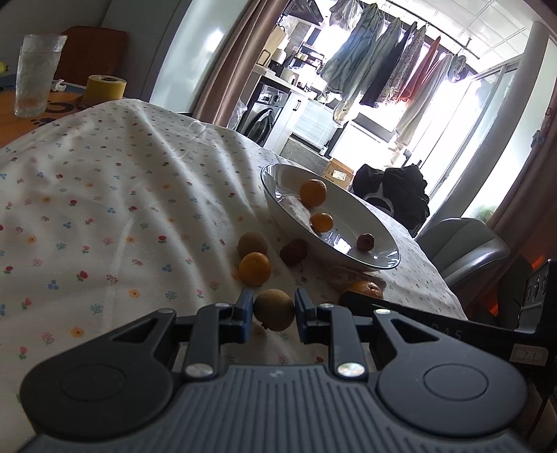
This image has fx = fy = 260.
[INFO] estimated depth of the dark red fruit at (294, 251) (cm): 23.6
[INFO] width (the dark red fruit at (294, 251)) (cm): 2.8
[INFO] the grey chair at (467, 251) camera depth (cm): 85.9
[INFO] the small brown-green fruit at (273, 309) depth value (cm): 13.4
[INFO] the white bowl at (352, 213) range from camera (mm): 381
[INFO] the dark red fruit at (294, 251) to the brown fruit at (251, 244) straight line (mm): 44
